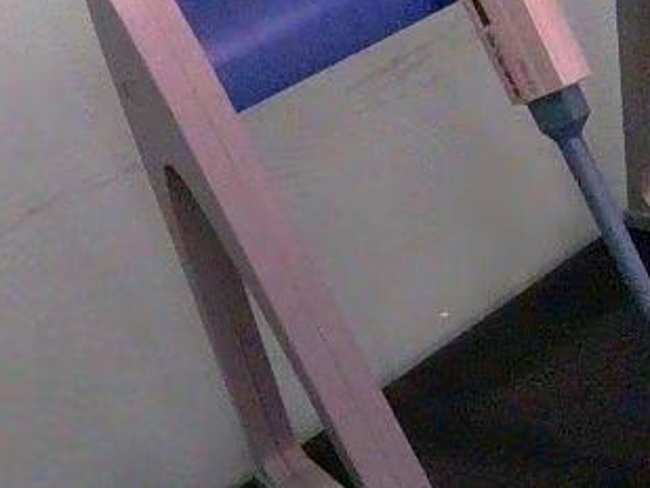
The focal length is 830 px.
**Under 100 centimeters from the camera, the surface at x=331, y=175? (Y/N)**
Y

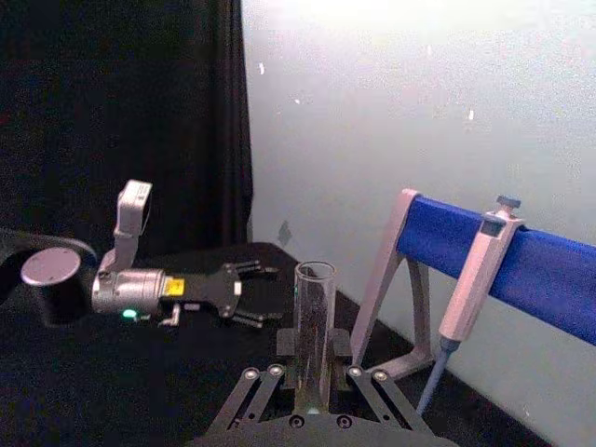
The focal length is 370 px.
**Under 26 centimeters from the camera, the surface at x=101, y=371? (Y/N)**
N

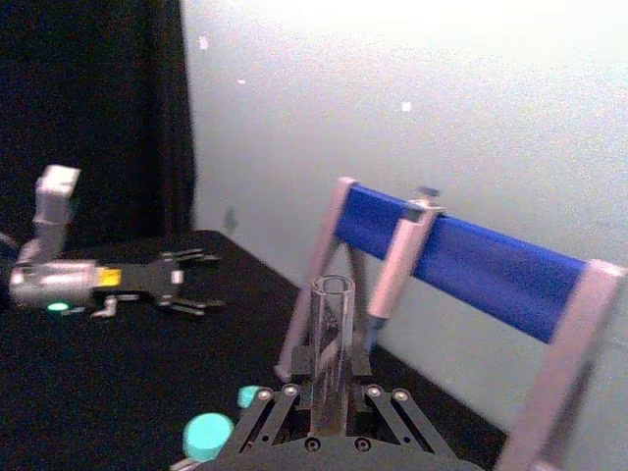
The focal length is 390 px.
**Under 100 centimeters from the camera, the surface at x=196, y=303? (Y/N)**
Y

